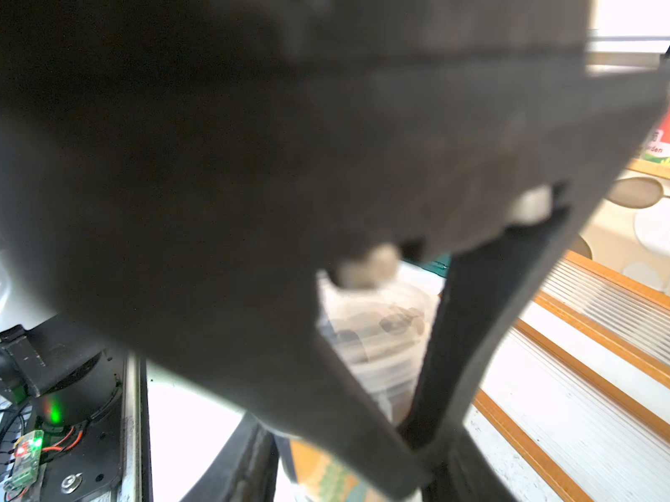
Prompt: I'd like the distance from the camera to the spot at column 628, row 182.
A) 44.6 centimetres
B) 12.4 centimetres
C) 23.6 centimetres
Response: A)

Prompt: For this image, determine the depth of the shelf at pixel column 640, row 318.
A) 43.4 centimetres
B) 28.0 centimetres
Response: B)

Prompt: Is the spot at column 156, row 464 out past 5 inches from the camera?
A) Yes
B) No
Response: A)

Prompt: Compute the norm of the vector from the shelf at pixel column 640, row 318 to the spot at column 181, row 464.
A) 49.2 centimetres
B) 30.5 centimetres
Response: A)

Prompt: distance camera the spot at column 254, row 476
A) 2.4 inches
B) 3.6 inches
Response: A)

